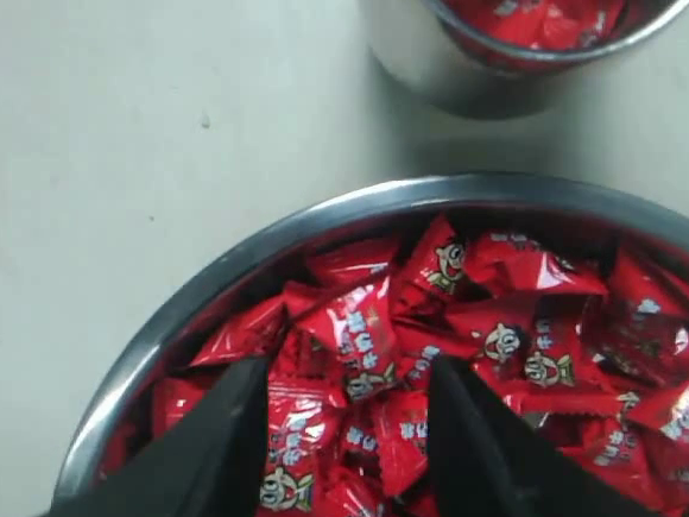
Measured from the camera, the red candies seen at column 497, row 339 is 16.7 centimeters away.
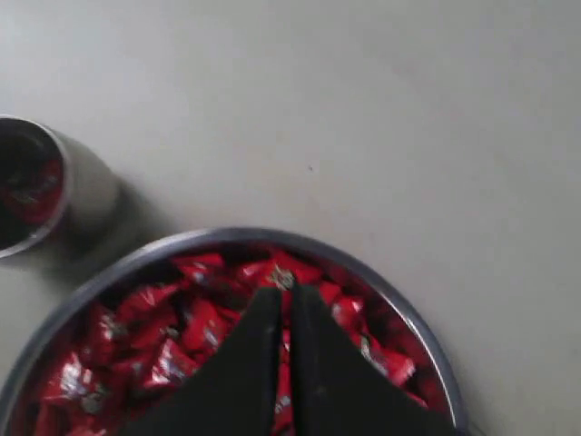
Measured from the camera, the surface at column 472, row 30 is 30.4 centimeters away.
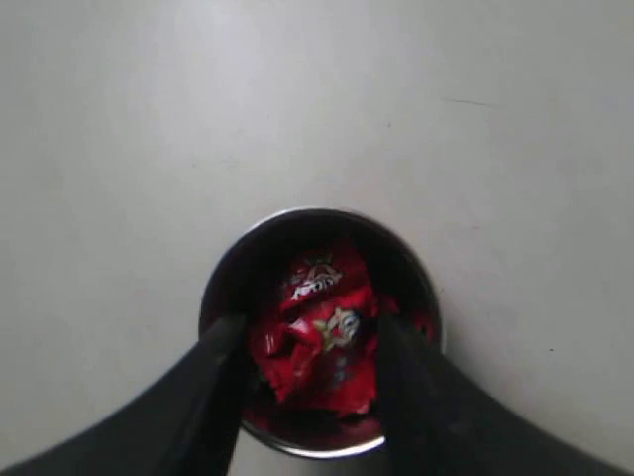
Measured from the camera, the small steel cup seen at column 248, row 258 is 14.6 centimeters away.
